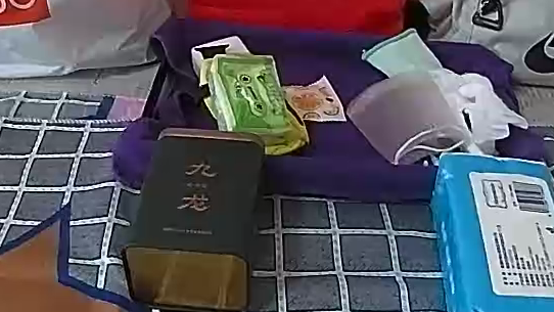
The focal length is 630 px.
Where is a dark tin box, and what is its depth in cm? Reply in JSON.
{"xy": [194, 221], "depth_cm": 39.0}
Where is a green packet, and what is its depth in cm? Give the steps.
Location: (250, 93)
Opposite edges: (226, 54), (273, 155)
Span in pixels = √((273 − 226)² + (155 − 54)²) = 111 px
Physical span ≈ 9.0 cm
Depth = focal length × physical span ÷ span in pixels = 630 × 9.0 ÷ 111 = 51.1 cm
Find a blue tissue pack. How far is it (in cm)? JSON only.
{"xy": [509, 257], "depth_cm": 39.1}
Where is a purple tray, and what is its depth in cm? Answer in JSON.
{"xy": [177, 57], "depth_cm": 59.0}
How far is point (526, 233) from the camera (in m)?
0.408
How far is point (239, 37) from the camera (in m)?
0.629
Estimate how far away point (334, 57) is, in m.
0.640
